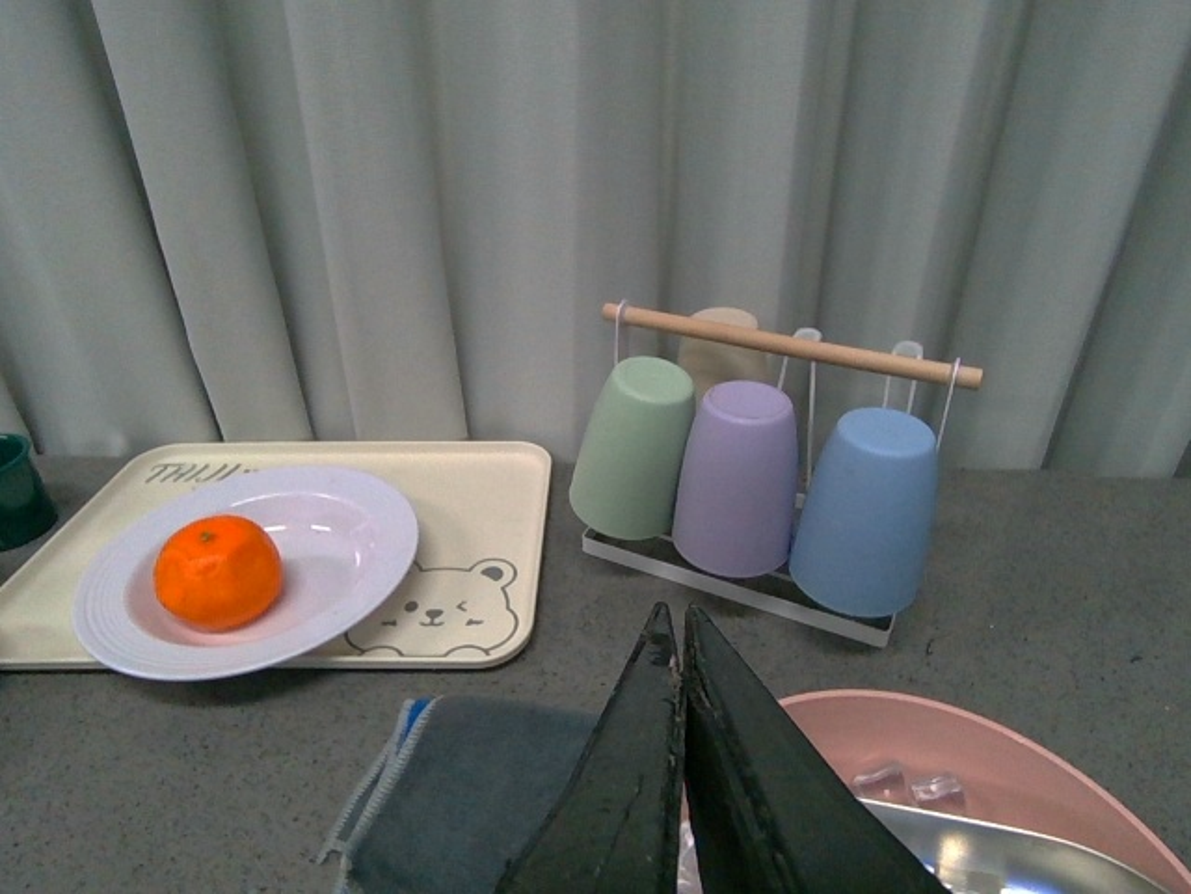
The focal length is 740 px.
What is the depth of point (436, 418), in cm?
68.1
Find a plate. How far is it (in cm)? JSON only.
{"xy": [343, 542], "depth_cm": 57.5}
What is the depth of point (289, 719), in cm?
43.8
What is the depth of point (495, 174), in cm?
56.3
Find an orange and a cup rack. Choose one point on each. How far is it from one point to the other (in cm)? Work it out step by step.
Orange: pixel (220, 568), depth ≈ 46.6 cm
Cup rack: pixel (847, 354), depth ≈ 46.5 cm
Gap in the image plane ≈ 41.8 cm
Depth gap = 46.6 − 46.5 = 0.1 cm
Straight-line distance = √(gap in the image plane² + depth gap²) = √(41.8² + 0.1²) = 41.8 cm
